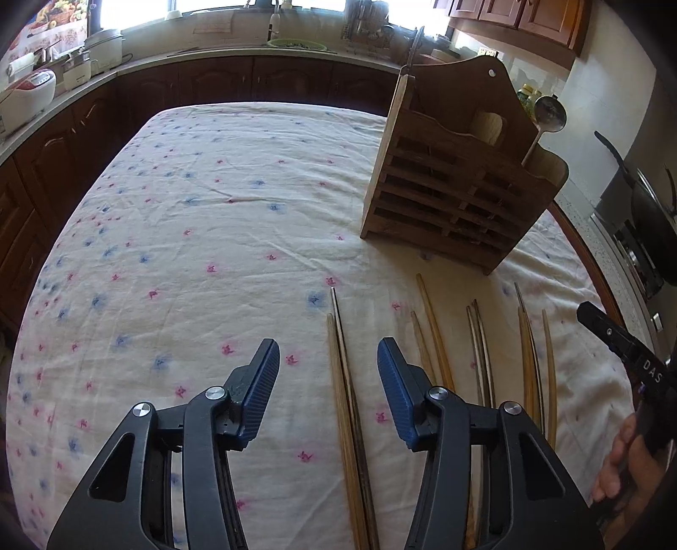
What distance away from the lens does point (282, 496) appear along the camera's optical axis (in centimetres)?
10.1

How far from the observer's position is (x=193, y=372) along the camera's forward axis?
13.3cm

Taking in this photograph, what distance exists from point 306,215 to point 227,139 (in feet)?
0.607

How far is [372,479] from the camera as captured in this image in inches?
4.47

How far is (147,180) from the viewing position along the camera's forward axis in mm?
226

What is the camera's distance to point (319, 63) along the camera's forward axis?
0.861 metres

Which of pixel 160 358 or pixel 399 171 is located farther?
pixel 399 171

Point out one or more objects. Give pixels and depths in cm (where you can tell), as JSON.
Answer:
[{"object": "spoon", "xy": [548, 116]}, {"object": "cloth-covered tabletop", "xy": [212, 212], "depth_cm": 21.0}, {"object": "wooden holder", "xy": [457, 199], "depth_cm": 17.6}]

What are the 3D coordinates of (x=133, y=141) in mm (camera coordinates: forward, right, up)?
(277, -294, 209)

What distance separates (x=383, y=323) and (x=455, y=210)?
0.104m

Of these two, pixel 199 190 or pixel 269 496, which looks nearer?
pixel 269 496

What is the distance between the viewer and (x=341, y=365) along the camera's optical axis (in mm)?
153

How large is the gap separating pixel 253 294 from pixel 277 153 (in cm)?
19.5

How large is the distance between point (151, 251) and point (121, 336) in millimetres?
74

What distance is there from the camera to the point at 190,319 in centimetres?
15.1

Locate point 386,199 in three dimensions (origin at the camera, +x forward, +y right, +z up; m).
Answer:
(0.191, 0.046, 0.061)

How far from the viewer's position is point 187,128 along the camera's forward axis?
308 mm

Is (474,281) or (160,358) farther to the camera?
(474,281)
